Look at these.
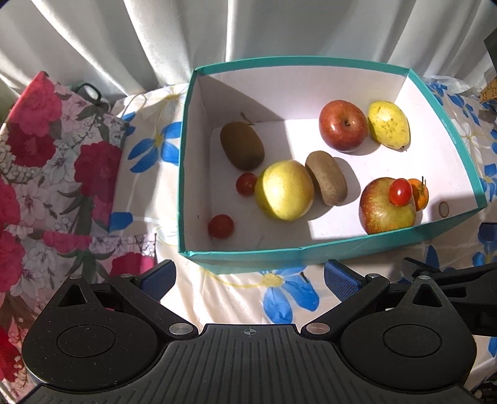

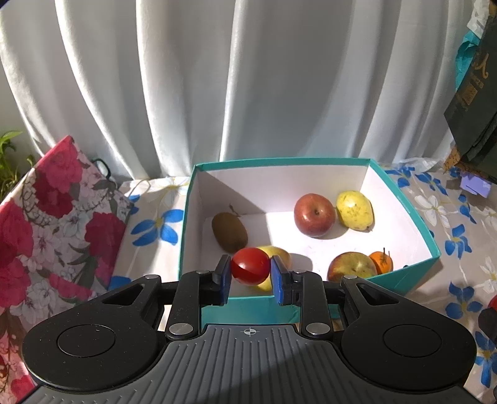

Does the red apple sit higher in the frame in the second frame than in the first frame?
no
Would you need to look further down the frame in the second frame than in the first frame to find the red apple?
yes
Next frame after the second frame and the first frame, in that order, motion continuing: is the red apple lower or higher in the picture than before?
higher
